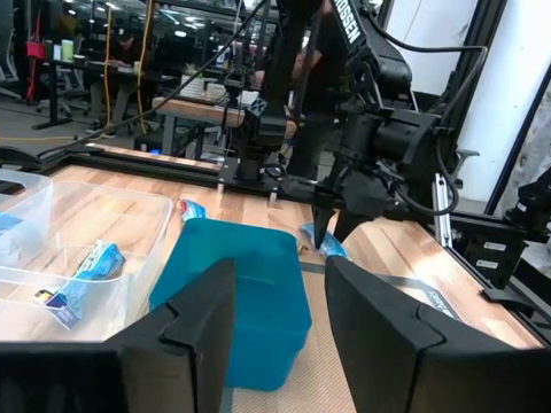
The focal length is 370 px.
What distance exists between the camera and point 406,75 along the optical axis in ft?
1.584

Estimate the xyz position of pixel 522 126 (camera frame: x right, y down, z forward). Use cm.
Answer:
(188.2, -61.0, 296.0)

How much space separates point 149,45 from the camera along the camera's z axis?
10.964ft

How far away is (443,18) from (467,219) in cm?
347.5

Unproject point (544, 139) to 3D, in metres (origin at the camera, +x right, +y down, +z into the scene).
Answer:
(1.858, -0.465, 2.694)

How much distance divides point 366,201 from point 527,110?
10.701 ft

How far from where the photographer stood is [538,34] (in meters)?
2.964

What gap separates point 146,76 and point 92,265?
10.692 ft

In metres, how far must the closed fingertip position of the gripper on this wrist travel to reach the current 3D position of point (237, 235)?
0.339

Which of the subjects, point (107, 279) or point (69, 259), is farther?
point (69, 259)

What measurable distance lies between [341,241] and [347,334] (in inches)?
19.29

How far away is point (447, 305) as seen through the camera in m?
0.491

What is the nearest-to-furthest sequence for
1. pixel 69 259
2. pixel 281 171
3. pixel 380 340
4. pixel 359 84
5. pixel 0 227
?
pixel 380 340 → pixel 0 227 → pixel 69 259 → pixel 359 84 → pixel 281 171

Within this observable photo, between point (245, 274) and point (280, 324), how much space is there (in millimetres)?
93

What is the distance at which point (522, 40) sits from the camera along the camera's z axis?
121.05 inches

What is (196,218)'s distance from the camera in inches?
16.66

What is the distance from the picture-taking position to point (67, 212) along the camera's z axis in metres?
0.526

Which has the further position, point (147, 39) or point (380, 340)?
point (147, 39)

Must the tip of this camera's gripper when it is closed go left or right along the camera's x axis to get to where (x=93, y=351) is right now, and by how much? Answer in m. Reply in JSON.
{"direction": "left", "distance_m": 0.019}

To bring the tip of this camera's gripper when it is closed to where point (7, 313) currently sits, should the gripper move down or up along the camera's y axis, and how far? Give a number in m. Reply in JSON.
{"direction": "down", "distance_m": 0.069}

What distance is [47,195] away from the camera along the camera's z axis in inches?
15.81

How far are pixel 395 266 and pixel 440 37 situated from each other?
372.3cm

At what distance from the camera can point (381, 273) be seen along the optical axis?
0.545m

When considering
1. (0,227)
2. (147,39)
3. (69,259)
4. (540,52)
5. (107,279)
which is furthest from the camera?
(147,39)

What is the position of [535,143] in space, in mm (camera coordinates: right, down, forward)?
(1868, -451, 2799)

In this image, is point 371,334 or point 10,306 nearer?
point 371,334

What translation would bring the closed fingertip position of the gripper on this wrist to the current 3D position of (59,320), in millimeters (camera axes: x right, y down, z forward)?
(-184, 76, 187)
